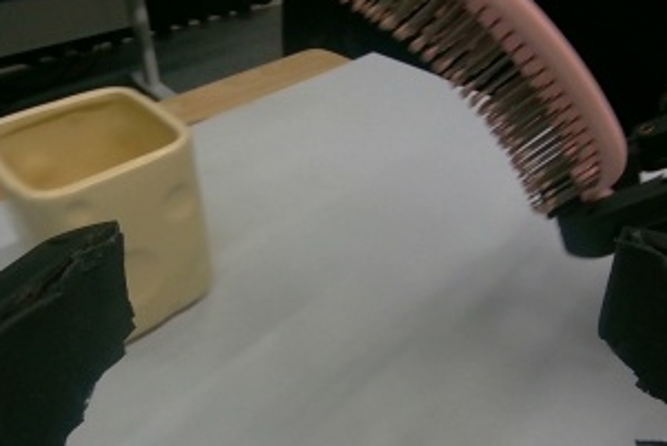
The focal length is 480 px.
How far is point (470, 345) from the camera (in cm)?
28.0
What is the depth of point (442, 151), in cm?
43.7
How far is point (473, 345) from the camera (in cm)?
28.0
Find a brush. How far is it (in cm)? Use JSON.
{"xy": [450, 5], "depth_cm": 14.5}
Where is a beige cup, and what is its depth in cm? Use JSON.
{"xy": [89, 160], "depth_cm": 27.7}
